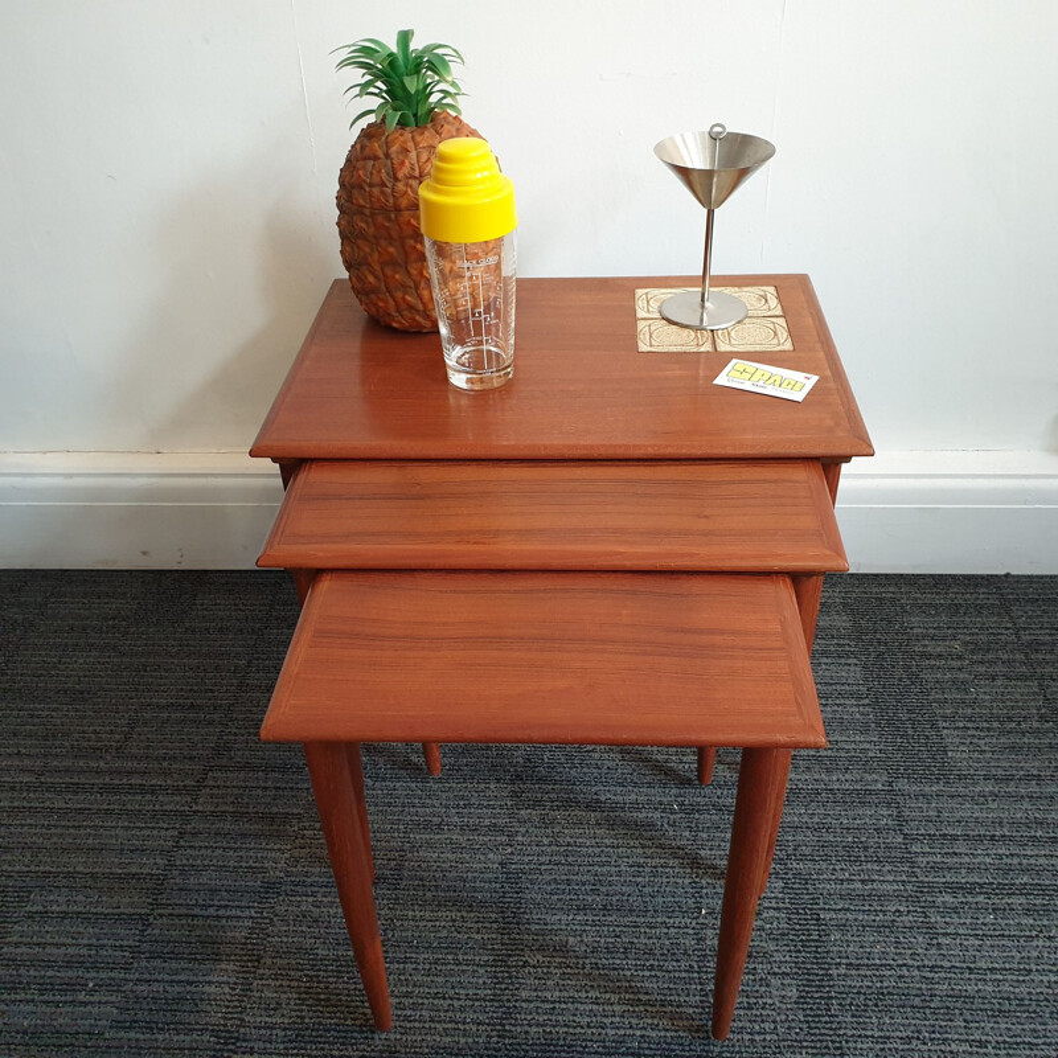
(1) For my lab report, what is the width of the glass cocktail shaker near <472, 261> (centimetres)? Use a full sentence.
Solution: The glass cocktail shaker near <472, 261> has a width of 7.7 centimetres.
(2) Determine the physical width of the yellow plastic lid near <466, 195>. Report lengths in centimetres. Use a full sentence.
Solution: The real-world width of the yellow plastic lid near <466, 195> is close to 9.1 centimetres.
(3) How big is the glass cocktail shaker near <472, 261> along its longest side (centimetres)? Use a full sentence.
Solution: End to end, the glass cocktail shaker near <472, 261> spans about 22.8 centimetres.
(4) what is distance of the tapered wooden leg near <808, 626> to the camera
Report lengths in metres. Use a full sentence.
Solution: The tapered wooden leg near <808, 626> is at a depth of 1.405 metres.
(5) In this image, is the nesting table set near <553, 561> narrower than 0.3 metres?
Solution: no
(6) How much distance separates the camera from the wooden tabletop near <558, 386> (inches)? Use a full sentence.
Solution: In this image, the depth of the wooden tabletop near <558, 386> is roughly 57.4 inches.
